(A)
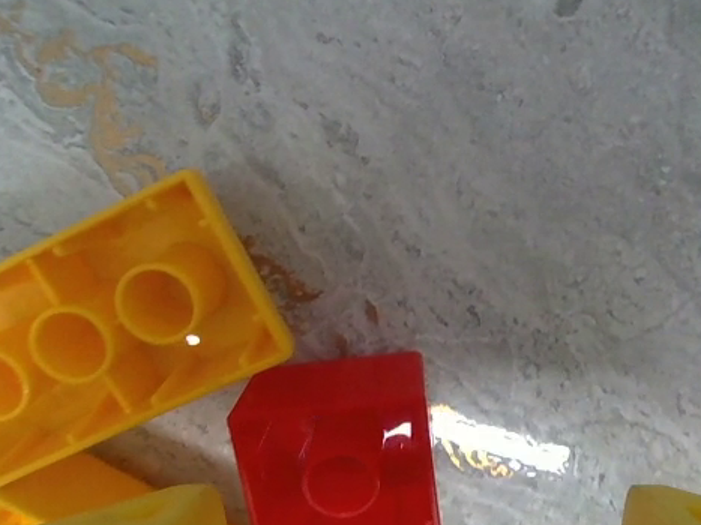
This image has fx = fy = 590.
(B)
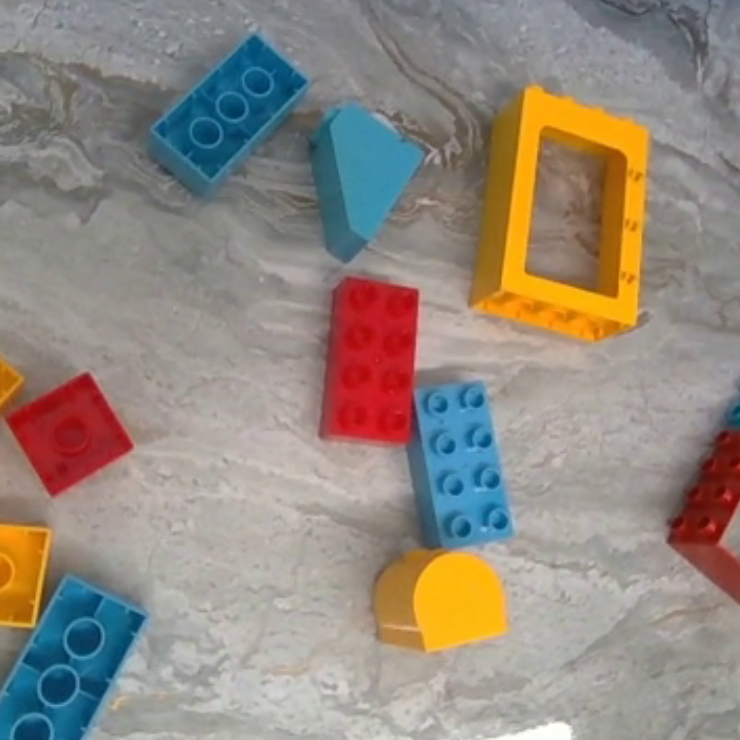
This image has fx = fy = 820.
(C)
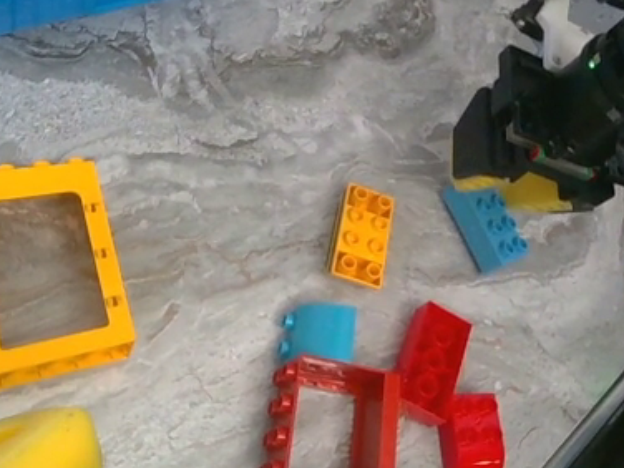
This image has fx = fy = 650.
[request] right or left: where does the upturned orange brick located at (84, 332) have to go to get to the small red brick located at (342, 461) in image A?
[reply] right
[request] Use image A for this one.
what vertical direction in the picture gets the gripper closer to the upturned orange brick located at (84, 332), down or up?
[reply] up
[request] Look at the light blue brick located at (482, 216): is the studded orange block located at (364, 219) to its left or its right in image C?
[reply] left
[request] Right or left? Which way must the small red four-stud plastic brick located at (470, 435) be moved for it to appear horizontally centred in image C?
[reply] left
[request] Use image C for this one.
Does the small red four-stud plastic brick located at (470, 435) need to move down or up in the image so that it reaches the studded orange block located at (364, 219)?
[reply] up
